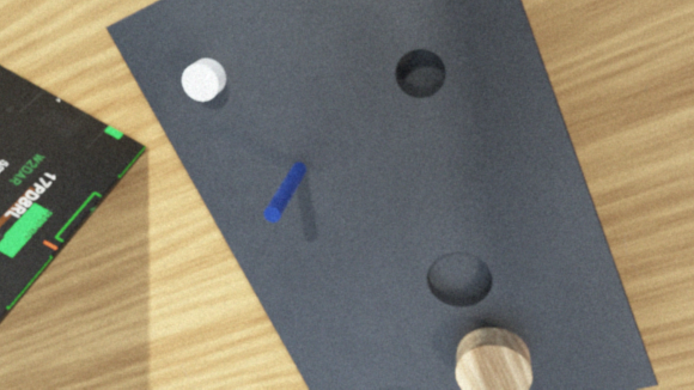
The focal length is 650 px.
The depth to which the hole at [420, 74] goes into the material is 0.011 metres.
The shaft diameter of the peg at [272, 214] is 0.004 metres.
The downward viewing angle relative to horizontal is 63 deg.
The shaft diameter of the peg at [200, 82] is 0.010 metres.
